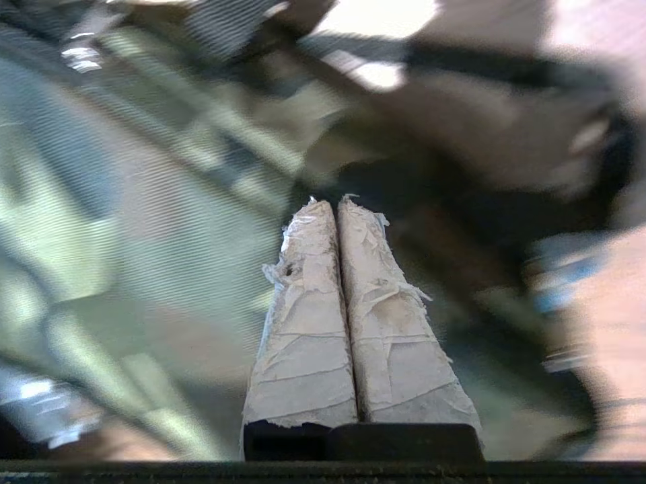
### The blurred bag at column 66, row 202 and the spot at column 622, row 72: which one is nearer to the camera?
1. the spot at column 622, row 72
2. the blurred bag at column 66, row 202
2.

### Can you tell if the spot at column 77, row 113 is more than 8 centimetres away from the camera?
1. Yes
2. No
1.

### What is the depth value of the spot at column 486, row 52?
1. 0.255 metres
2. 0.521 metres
1.

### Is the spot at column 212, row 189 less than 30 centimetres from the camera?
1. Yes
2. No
1.

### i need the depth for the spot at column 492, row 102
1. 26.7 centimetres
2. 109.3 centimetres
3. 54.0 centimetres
1.

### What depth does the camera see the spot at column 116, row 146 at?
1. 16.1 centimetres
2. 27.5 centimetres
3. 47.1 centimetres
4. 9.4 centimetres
1.

